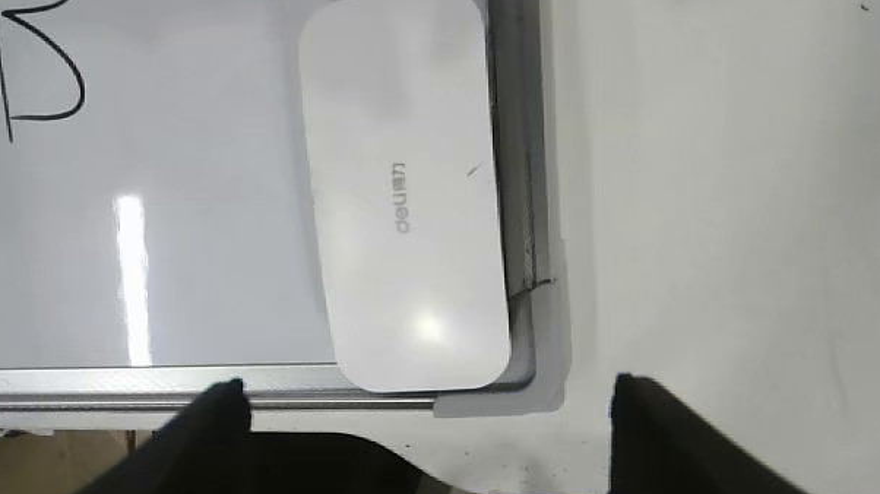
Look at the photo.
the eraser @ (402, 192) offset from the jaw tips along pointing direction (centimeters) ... 13.2
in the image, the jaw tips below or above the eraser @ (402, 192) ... below
